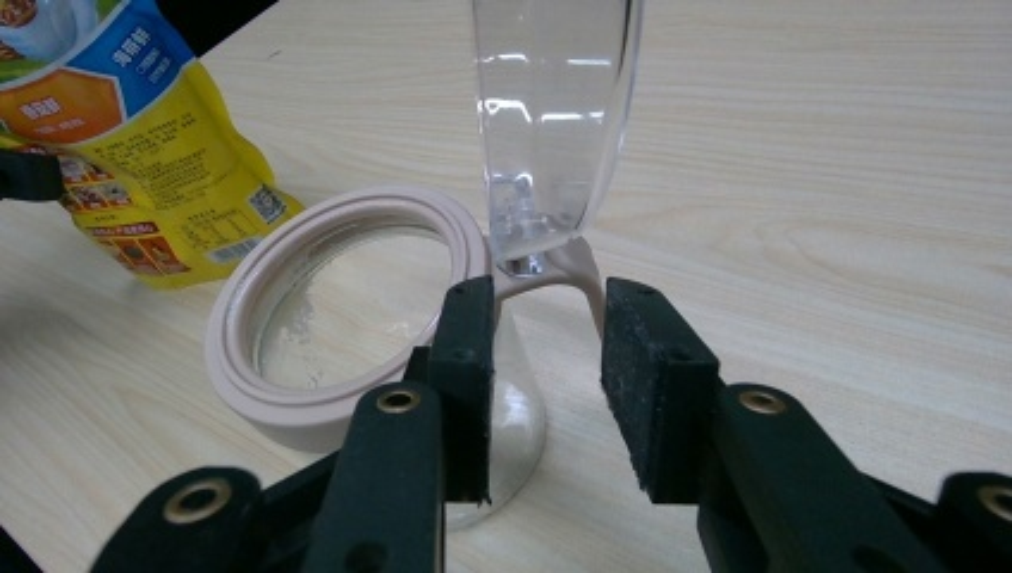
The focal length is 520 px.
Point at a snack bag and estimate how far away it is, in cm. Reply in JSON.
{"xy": [110, 99], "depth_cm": 22.1}
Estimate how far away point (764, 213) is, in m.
0.24
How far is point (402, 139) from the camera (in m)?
0.35
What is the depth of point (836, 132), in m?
0.26
